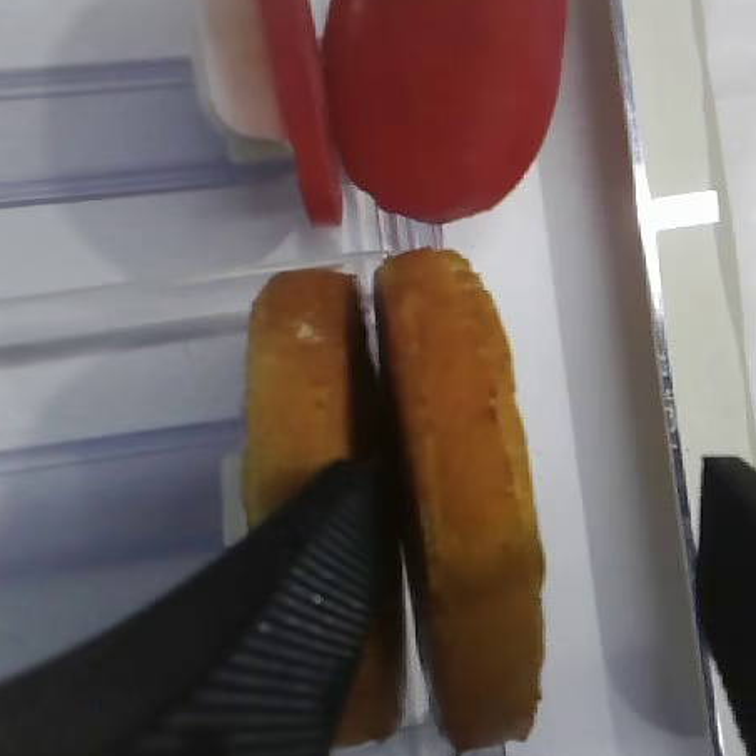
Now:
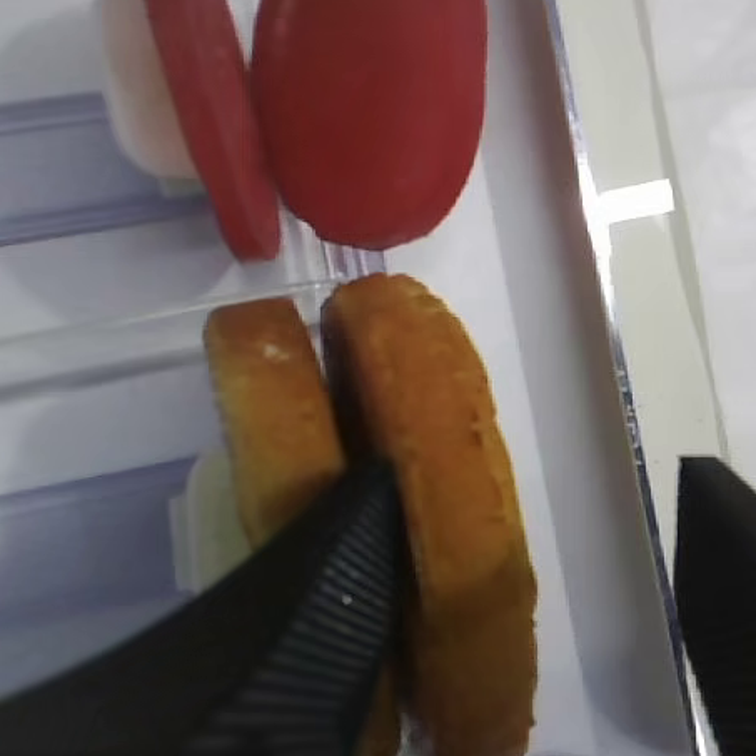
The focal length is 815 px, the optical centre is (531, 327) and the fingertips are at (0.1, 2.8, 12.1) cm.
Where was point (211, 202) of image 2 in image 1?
[293, 164]
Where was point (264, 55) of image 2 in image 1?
[338, 31]
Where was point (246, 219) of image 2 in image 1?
[326, 181]
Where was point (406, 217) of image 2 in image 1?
[469, 192]
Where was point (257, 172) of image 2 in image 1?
[328, 141]
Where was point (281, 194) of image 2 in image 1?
[344, 165]
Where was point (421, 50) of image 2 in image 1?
[501, 29]
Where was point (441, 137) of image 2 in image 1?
[515, 114]
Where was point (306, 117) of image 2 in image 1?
[377, 91]
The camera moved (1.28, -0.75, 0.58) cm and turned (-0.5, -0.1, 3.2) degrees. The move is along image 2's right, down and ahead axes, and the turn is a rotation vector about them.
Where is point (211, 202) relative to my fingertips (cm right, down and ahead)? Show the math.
Match in image 1: (293, 164)
Lens distortion: small
Corrected for the turn = (293, 164) rotated by (0.5, 0.1, -3.2) degrees = (285, 170)
Parallax in x = 285 - 211 = 74 px
Pixels from centre = 285 - 531 = -246 px
Depth = (focal length · move right - pixels from centre · move ahead) / parallax = (815 · 1.28 - (-246) · 0.58) / 74 = (1043.2 - (-142.68)) / 74 = 1185.88 / 74 = 16.0 cm
Right of the camera = (x - centre x) · depth / focal length = (211 - 531) · 16.0 / 815 = -6.3 cm
Down from the camera = (y - centre y) · depth / focal length = (202 - 327) · 16.0 / 815 = -2.5 cm
Offset = (right, down, depth) - fingertips = (-6.3, -2.5, 16.0) - (0.1, 2.8, 12.1) = (-6.4, -5.3, 3.9) cm
Between the fingers? no
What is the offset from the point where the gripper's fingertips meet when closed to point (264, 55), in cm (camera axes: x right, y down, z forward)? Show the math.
Match in image 1: (338, 31)
Lens distortion: small
Corrected for the turn = (338, 31) rotated by (0.5, 0.1, -3.2) degrees = (322, 34)
Parallax in x = 322 - 264 = 58 px
Pixels from centre = 322 - 531 = -209 px
Depth = (focal length · move right - pixels from centre · move ahead) / parallax = (815 · 1.28 - (-209) · 0.58) / 58 = (1043.2 - (-121.22)) / 58 = 1164.42 / 58 = 20.1 cm
Right of the camera = (x - centre x) · depth / focal length = (264 - 531) · 20.1 / 815 = -6.6 cm
Down from the camera = (y - centre y) · depth / focal length = (55 - 327) · 20.1 / 815 = -6.7 cm
Offset = (right, down, depth) - fingertips = (-6.6, -6.7, 20.1) - (0.1, 2.8, 12.1) = (-6.7, -9.5, 8.0) cm
Between the fingers? no
